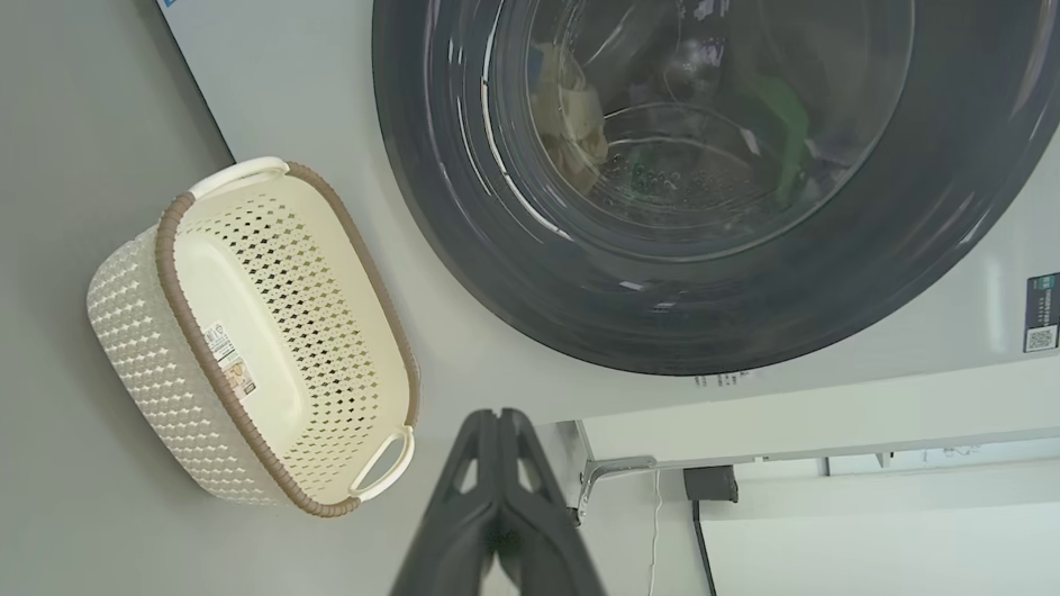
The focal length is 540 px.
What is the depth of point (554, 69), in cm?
46.3
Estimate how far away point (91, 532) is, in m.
0.395
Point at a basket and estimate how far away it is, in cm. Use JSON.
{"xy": [242, 314], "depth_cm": 55.4}
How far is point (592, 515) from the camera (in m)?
1.596
